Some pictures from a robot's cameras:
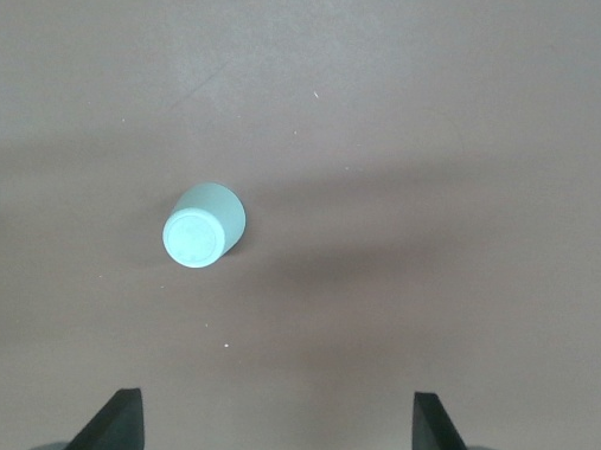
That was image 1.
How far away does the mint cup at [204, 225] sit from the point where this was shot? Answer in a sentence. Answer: The distance from the camera to the mint cup at [204, 225] is 41.2 centimeters.
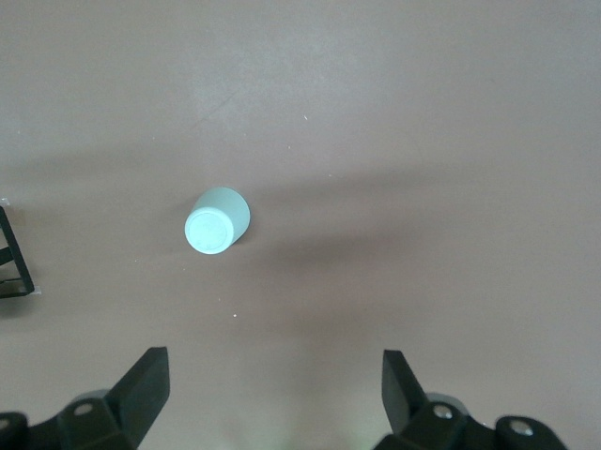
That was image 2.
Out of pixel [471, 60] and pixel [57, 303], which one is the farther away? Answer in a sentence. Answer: Between pixel [57, 303] and pixel [471, 60], the one that lies farther from the camera is pixel [57, 303].
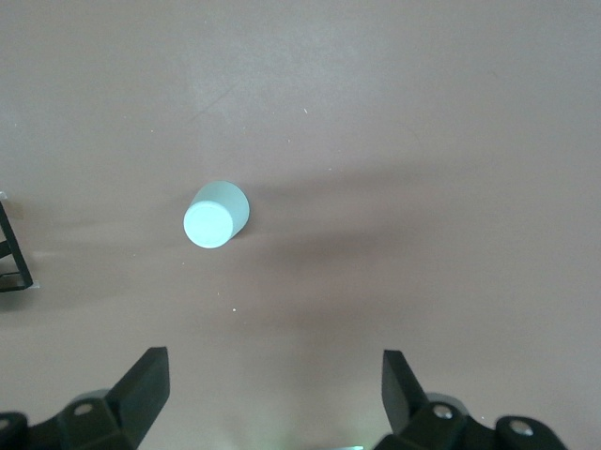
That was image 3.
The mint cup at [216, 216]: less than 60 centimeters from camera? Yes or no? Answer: yes
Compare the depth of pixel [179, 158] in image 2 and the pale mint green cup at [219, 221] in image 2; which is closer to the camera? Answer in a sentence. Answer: Between pixel [179, 158] in image 2 and the pale mint green cup at [219, 221] in image 2, the one that comes first in depth is the pale mint green cup at [219, 221] in image 2.
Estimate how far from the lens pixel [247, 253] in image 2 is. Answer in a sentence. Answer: Measured from the camera, pixel [247, 253] in image 2 is 51.1 centimeters away.
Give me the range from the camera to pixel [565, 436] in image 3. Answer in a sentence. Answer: The range from the camera to pixel [565, 436] in image 3 is 60.5 centimeters.
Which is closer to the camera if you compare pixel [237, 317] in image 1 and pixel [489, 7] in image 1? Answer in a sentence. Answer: Between pixel [237, 317] in image 1 and pixel [489, 7] in image 1, the one closer to the camera is pixel [489, 7] in image 1.
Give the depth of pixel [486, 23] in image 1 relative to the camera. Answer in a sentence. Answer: The range from the camera to pixel [486, 23] in image 1 is 44.0 centimeters.
